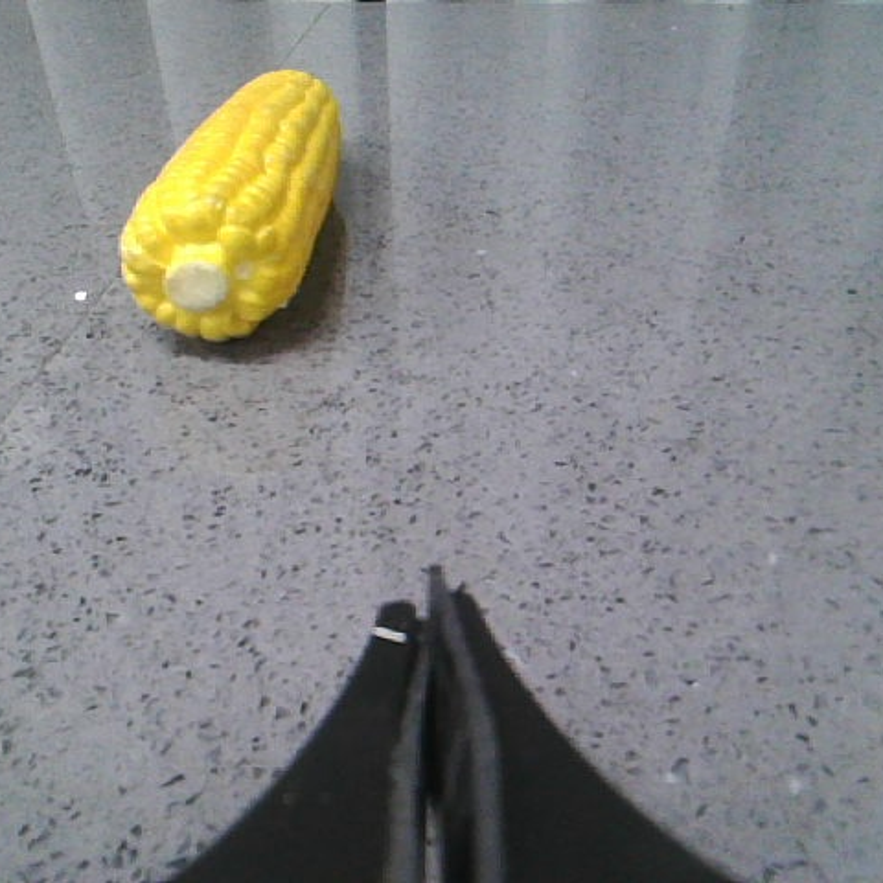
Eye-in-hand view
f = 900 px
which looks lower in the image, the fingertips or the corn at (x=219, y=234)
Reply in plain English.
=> In the image, the fingertips appear lower than the corn at (x=219, y=234).
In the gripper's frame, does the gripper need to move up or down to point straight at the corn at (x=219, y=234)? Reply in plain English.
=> In the tool frame, pointing straight at the corn at (x=219, y=234) requires the gripper to move up.
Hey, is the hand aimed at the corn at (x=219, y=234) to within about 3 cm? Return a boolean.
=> False
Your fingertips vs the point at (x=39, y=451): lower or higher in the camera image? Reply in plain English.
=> In the camera image, the fingertips appear lower than the point at (x=39, y=451).
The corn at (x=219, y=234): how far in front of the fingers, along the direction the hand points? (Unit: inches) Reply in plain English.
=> The approach depth from the fingertips to the corn at (x=219, y=234) is about 5.5 in.
